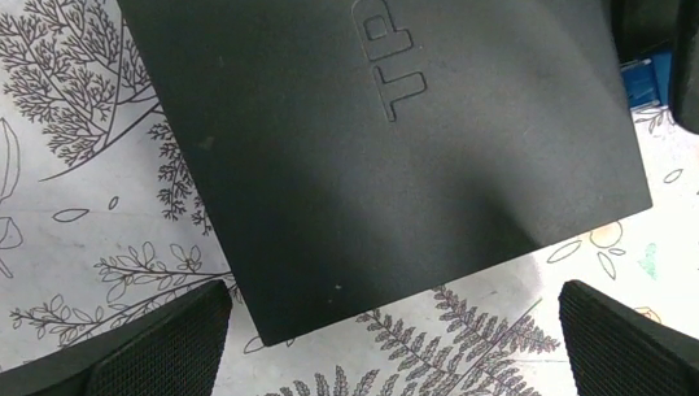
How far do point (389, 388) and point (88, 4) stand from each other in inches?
5.07

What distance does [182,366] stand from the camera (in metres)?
0.119

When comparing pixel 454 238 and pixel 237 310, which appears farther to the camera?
pixel 237 310

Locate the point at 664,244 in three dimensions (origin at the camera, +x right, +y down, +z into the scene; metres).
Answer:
(0.094, 0.014, 0.156)

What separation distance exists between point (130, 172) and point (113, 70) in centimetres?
2.5

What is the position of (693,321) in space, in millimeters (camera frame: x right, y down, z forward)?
(106, 38, 160)

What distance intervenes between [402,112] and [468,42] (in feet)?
0.069

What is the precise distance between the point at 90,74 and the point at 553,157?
0.377 ft

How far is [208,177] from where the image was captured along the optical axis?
0.409 ft

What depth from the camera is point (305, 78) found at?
4.79 inches

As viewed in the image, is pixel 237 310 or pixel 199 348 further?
pixel 237 310

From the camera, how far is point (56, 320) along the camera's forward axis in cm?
15.6

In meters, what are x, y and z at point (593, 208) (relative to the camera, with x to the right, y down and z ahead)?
(0.059, 0.002, 0.130)

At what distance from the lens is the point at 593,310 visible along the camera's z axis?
0.119 m

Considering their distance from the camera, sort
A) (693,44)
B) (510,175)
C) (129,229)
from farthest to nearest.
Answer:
(129,229) > (510,175) > (693,44)

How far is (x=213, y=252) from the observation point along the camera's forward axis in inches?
6.07

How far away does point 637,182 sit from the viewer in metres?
0.128

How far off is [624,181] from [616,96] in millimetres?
20

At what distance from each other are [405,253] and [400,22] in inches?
2.01

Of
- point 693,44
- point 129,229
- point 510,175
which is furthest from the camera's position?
point 129,229

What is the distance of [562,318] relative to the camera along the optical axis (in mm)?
141

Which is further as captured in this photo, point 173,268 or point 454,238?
point 173,268

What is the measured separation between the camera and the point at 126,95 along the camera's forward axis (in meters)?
0.147
